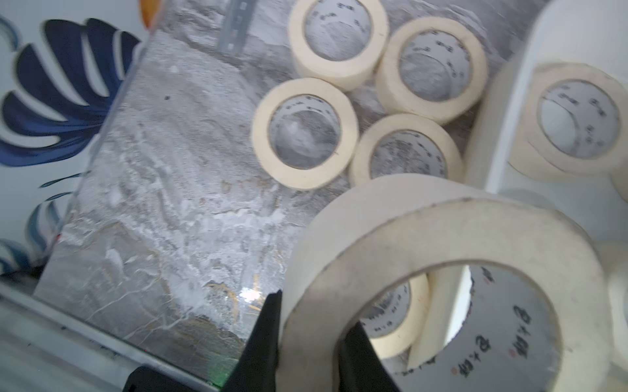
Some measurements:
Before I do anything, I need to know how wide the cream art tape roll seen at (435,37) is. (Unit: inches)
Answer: I'd say 4.5 inches.
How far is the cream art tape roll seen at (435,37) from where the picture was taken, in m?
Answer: I'd estimate 0.255 meters.
